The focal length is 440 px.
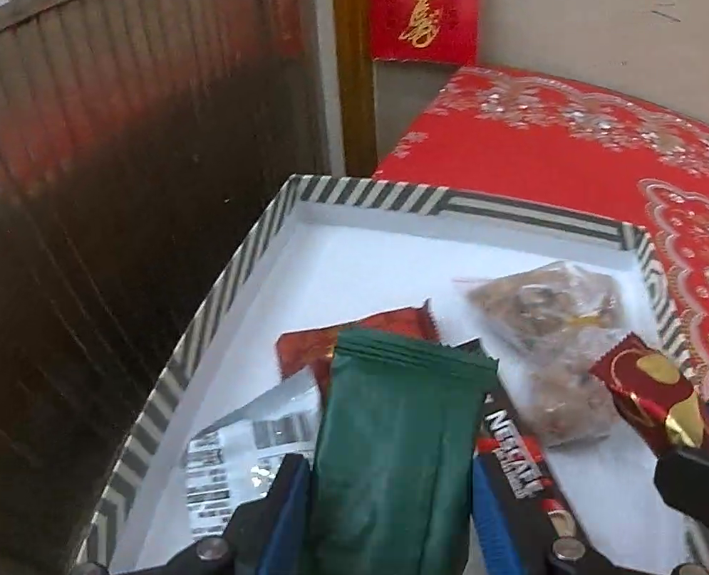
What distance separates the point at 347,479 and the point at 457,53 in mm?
669

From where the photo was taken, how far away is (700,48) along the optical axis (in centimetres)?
44.3

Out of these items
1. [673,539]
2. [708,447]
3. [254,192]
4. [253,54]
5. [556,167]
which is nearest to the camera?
[708,447]

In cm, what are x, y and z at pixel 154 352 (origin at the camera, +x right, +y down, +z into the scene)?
(-22.1, 6.5, 44.0)

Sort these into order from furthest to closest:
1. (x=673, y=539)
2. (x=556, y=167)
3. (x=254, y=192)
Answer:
(x=254, y=192) > (x=556, y=167) > (x=673, y=539)

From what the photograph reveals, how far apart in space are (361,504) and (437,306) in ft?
0.455

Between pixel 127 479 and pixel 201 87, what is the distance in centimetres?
41.4

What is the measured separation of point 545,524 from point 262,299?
0.193 metres

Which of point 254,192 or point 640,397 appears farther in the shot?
point 254,192

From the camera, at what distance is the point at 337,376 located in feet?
0.429

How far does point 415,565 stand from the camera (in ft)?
0.317

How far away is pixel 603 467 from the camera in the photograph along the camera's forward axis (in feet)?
0.508

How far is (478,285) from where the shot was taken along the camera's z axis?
8.42 inches

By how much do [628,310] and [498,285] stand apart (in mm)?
95

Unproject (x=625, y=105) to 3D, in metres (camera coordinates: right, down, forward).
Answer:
(0.380, -0.282, 0.507)

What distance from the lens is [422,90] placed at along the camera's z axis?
2.286 ft

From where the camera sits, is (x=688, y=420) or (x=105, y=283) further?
(x=105, y=283)

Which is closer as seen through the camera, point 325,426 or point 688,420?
point 688,420

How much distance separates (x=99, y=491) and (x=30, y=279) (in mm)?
231

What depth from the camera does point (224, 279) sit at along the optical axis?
0.678 ft

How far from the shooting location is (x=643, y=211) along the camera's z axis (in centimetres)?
30.2

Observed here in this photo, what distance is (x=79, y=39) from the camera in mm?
260

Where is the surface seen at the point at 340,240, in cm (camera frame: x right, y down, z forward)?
(-0.9, -3.0, 27.4)
